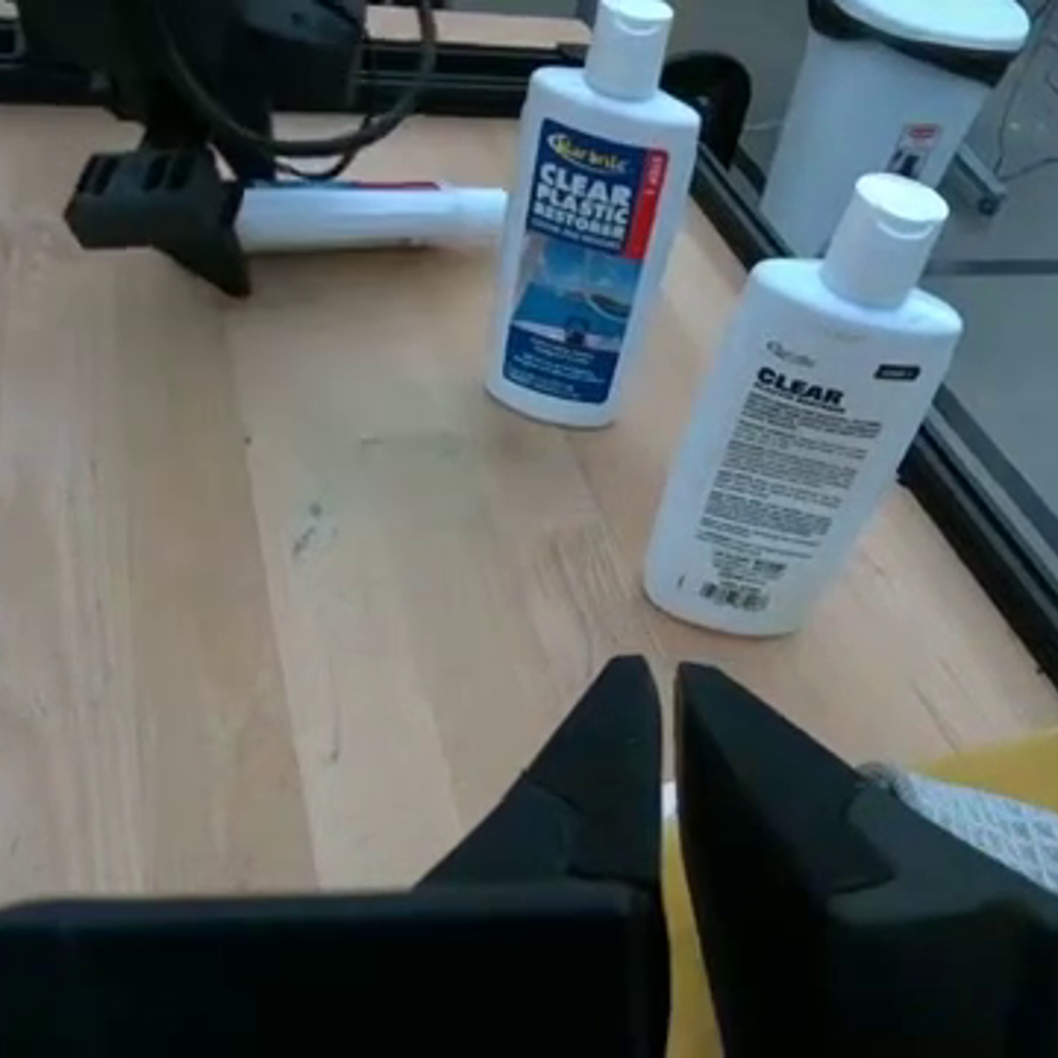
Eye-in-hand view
the white cap at x=897, y=216 grip opening - 2.7 centimeters
distance camera to the white bottle at x=818, y=395 - 29.8 centimeters
the white bottle at x=818, y=395 measured width - 7.0 centimeters
the white cap at x=897, y=216 z-depth - 25.7 centimeters
